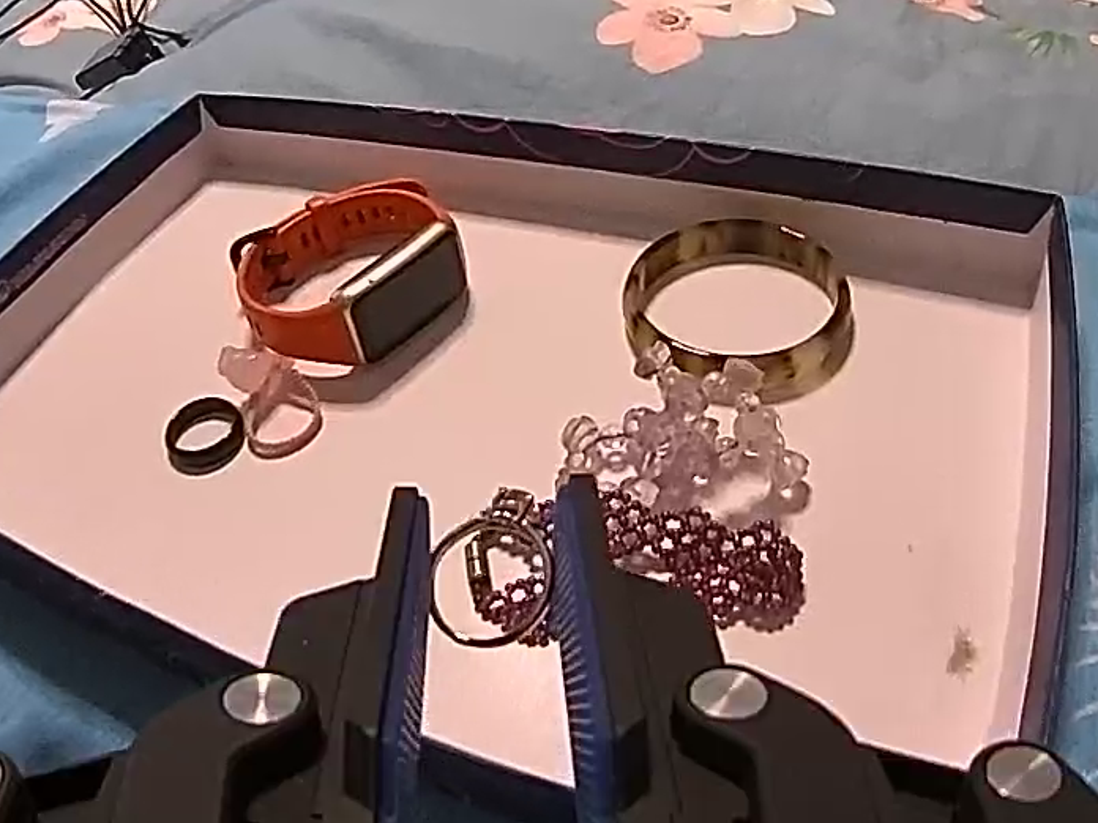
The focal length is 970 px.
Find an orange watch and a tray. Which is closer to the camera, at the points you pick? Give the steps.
Orange watch: at (414, 278), depth ≈ 26.6 cm
Tray: at (939, 521), depth ≈ 19.7 cm
Comparison: 19.7 < 26.6
Closer to the camera: tray
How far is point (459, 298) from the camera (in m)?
0.28
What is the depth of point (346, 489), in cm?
23.3
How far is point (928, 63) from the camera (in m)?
0.48
